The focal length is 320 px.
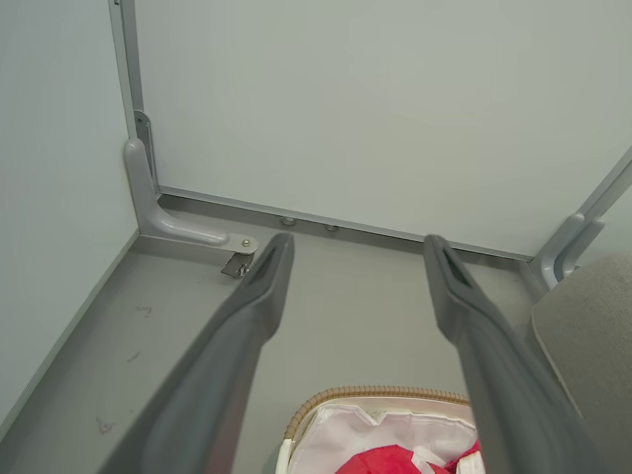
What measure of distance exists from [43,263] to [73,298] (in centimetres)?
8.8

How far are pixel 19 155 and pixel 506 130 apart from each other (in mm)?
704

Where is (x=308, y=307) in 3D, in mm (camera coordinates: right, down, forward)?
(-13, 138, 640)

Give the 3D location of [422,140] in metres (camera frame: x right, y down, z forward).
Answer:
(0.206, -0.187, 0.590)

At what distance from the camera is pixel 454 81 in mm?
515

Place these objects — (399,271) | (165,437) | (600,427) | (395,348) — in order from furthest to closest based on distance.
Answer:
1. (399,271)
2. (395,348)
3. (600,427)
4. (165,437)

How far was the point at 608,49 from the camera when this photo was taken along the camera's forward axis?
46.0 centimetres

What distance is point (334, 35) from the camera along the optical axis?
1.585 feet

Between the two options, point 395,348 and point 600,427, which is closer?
point 600,427

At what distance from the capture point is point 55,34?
0.314 m

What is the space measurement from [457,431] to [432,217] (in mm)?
437

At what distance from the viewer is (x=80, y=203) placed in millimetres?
419

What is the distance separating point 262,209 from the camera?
72.4 centimetres

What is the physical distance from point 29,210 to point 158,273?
12.36 inches

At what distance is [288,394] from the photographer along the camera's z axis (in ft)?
1.693

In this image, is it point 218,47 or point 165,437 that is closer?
point 165,437

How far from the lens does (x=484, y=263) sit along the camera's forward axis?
33.63 inches

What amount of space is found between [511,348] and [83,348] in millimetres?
617

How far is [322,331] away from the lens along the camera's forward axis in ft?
1.988

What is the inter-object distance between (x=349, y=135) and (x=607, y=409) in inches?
23.25

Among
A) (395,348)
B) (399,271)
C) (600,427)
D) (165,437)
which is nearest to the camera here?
(165,437)

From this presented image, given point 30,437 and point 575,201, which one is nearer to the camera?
point 30,437

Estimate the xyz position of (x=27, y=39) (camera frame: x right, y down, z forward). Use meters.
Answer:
(-0.256, -0.175, 0.285)
